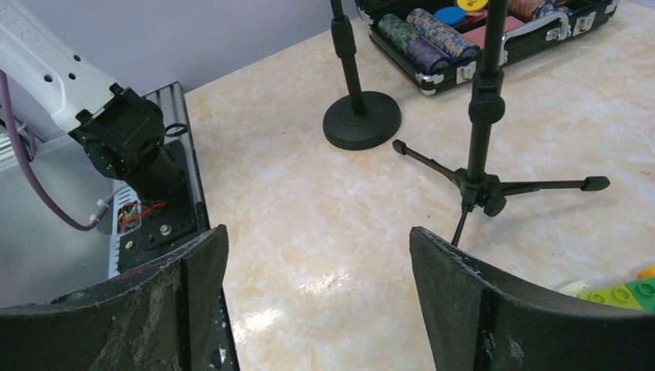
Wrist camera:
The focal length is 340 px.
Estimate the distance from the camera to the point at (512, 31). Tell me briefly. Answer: Estimated at 16.8 inches.
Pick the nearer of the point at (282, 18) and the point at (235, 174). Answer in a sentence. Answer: Pretty sure it's the point at (235, 174).
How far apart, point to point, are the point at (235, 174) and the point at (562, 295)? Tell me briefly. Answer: ~17.2 inches
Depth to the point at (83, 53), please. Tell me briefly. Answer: Around 23.3 inches.
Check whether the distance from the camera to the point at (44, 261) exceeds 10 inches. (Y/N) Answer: Y.
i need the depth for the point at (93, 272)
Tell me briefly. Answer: Depth: 16.1 inches.
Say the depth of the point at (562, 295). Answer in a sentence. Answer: I'd say 2.9 inches.
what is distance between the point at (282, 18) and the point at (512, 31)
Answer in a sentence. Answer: My estimate is 17.3 inches.
